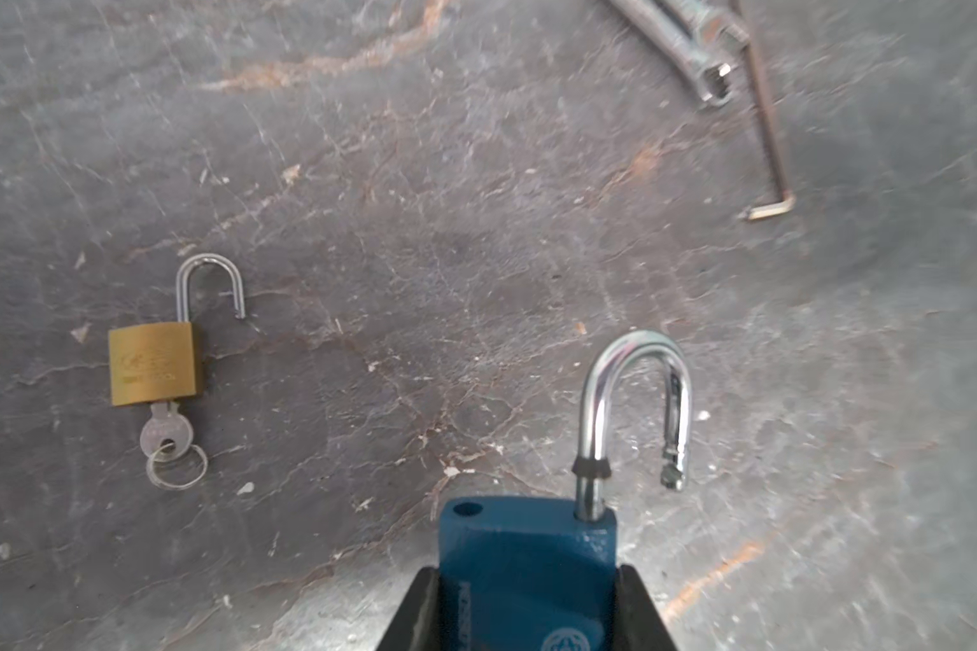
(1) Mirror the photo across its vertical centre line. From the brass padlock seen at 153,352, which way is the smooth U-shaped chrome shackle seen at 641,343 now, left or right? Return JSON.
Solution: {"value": "left"}
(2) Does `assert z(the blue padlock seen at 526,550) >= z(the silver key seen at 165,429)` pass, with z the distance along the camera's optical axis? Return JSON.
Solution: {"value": "no"}
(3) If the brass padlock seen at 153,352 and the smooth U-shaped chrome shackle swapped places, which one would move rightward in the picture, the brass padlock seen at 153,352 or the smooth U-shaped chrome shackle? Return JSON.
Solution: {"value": "the brass padlock"}
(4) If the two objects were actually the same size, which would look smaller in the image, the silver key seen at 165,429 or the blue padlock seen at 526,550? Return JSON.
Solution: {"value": "the silver key"}
